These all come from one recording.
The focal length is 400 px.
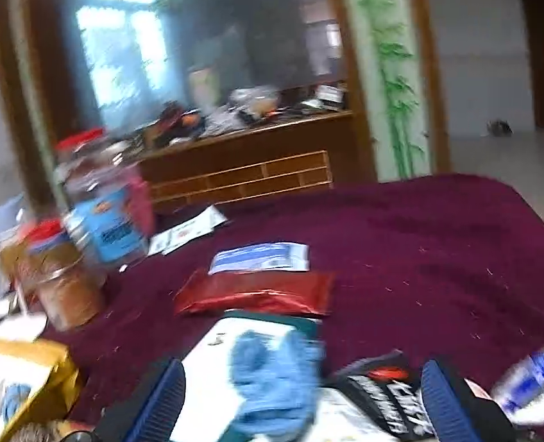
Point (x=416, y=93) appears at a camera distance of 4 ft.
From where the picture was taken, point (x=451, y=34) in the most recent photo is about 12 ft away.
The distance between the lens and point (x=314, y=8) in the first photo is 4 ft.
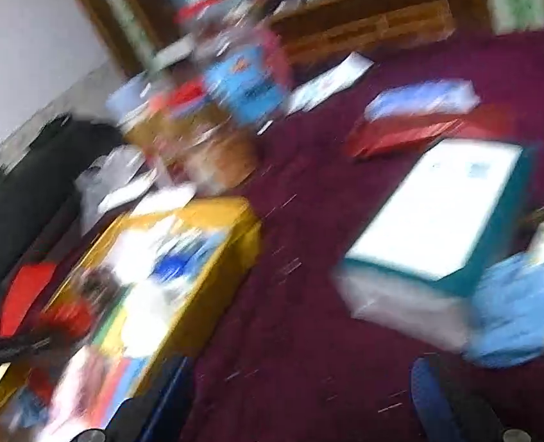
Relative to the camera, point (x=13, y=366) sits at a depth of 1 ft.
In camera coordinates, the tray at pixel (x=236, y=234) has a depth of 1 ft.
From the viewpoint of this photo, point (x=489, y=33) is 2 ft away.
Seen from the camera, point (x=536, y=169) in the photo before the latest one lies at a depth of 9 ft.
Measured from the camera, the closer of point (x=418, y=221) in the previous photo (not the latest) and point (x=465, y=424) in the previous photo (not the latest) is point (x=465, y=424) in the previous photo (not the latest).
